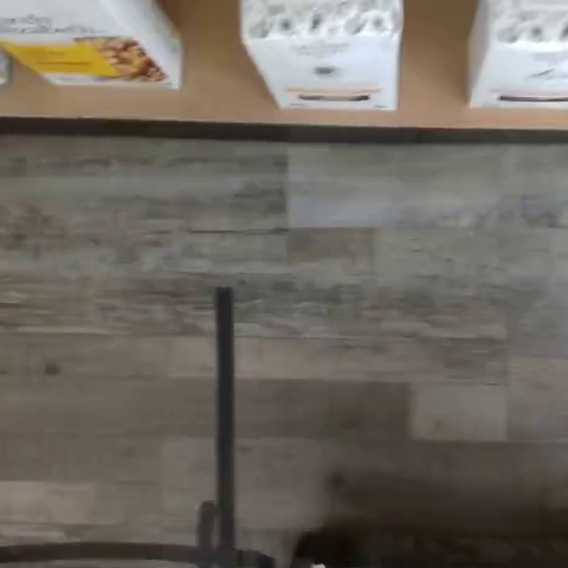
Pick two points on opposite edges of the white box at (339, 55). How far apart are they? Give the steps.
Actual size ≈ 12.2 cm
Edges: (250, 55), (398, 55)
Apparent size = 398 − 250 = 148 px
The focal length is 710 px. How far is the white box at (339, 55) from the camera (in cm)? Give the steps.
Depth = focal length × actual size ÷ apparent size = 710 × 12.2 ÷ 148 = 58.5 cm
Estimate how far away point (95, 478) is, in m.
0.804
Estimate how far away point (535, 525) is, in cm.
77.9
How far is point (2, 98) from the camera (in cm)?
74.8
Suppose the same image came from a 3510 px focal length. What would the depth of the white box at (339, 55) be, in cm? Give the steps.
Depth = focal length × actual size ÷ apparent size = 3510 × 12.2 ÷ 148 = 289.3 cm
